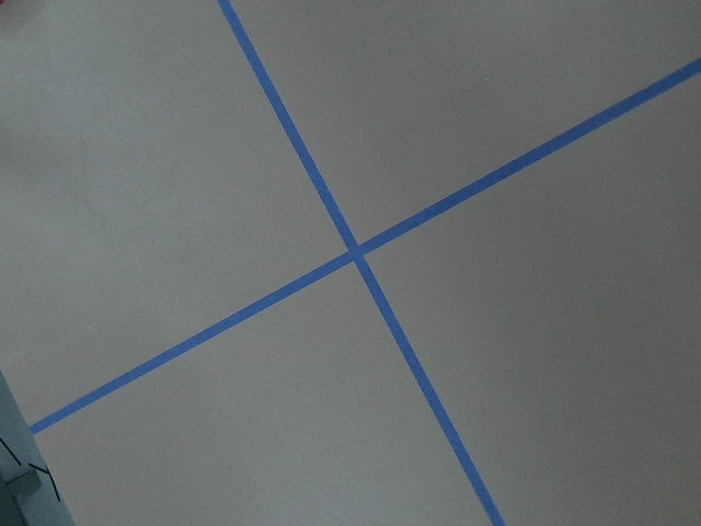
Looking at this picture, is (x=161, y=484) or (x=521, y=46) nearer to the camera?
(x=521, y=46)

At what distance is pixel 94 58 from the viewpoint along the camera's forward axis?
0.489 meters

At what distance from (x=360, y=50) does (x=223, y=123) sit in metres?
0.140

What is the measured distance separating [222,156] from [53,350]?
268 millimetres

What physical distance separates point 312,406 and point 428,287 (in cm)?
15.3

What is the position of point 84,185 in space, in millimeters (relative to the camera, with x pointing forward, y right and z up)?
(499, -261, 78)

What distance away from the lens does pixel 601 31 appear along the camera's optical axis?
1.326ft

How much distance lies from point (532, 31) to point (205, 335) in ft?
1.288

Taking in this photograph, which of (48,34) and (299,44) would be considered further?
(48,34)

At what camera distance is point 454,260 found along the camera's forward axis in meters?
0.437

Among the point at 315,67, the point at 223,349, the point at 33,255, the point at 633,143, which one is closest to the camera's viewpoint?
the point at 633,143

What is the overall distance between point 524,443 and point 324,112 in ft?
1.101

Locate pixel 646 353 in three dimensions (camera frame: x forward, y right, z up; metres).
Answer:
(0.413, 0.241, -0.072)

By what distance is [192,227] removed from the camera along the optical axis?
1.576ft

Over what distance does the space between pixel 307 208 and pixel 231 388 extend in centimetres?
18.5

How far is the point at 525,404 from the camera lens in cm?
43.3

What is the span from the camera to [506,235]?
428 millimetres

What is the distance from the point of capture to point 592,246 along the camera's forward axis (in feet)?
1.364

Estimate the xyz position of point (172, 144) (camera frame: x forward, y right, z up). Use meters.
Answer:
(0.479, -0.168, 0.114)

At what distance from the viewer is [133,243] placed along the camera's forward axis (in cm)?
49.3

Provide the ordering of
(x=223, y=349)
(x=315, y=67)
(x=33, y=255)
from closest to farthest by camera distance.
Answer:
1. (x=315, y=67)
2. (x=223, y=349)
3. (x=33, y=255)

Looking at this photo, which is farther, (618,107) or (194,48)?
(194,48)

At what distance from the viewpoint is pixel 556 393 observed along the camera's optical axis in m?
0.428
